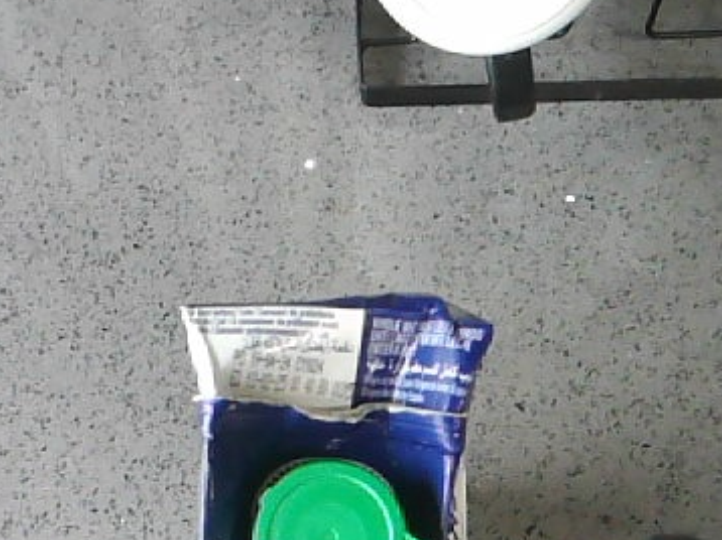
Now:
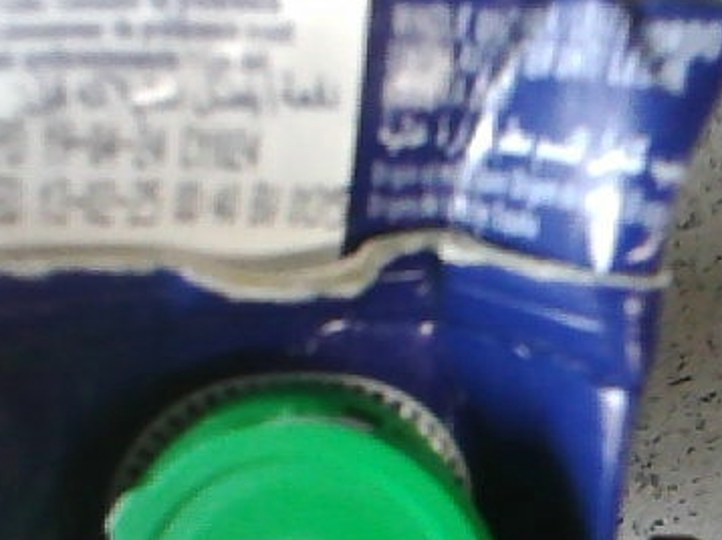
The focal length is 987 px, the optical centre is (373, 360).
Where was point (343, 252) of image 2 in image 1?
[351, 407]
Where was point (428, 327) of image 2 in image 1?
[382, 441]
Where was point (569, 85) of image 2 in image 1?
[434, 348]
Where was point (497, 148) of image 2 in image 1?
[410, 371]
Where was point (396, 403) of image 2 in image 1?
[370, 465]
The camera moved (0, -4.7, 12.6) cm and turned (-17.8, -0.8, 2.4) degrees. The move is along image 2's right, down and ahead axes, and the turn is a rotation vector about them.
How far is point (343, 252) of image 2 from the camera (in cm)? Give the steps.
Match in image 1: (351, 407)
Lens distortion: small
Without the rotation = (351, 407) rotated by (17.8, 0.8, -2.4) degrees = (360, 95)
Shift in y = 95 - 252 = -157 px
Pixels from centre = 95 - 360 = -265 px
Depth = (focal length * move down - pixels from centre * move ahead) / shift = (987 * (-4.7) - (-265) * 12.6) / (-157) = (-4638.9 - (-3339)) / (-157) = -1299.9 / (-157) = 8.3 cm
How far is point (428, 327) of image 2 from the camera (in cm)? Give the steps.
Match in image 1: (382, 441)
Lens distortion: small
Without the rotation = (382, 441) rotated by (17.8, 0.8, -2.4) degrees = (393, 129)
Shift in y = 129 - 327 = -198 px
Pixels from centre = 129 - 360 = -231 px
Depth = (focal length * move down - pixels from centre * move ahead) / shift = (987 * (-4.7) - (-231) * 12.6) / (-198) = (-4638.9 - (-2910.6)) / (-198) = -1728.3 / (-198) = 8.7 cm
